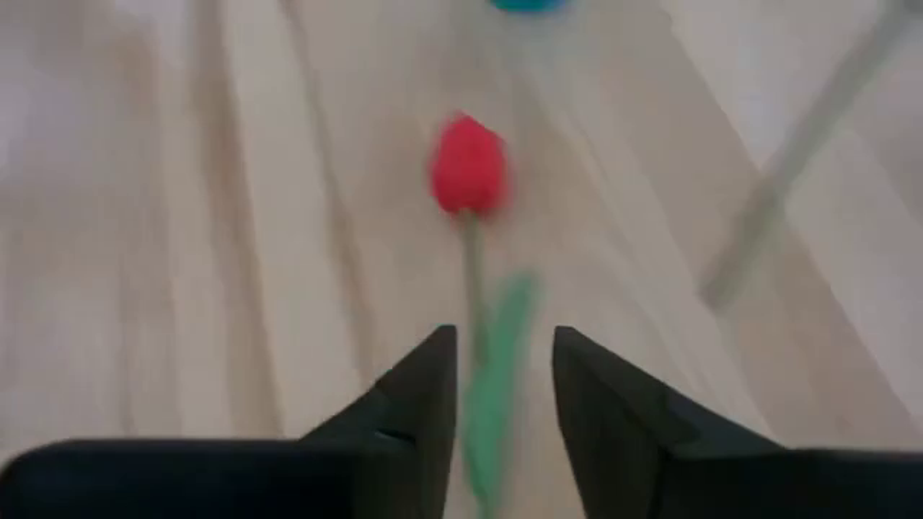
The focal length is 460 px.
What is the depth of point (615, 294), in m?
0.195
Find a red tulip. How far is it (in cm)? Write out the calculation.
Pixel: (469, 160)
Endpoints: (431, 164), (505, 164)
Apparent span = 505 - 431 = 74 px
Real span ≈ 3.2 cm
Distance = focal length · real span / apparent span = 460 · 3.2 / 74 = 19.9 cm
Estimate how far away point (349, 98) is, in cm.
24.9
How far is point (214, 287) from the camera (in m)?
0.224
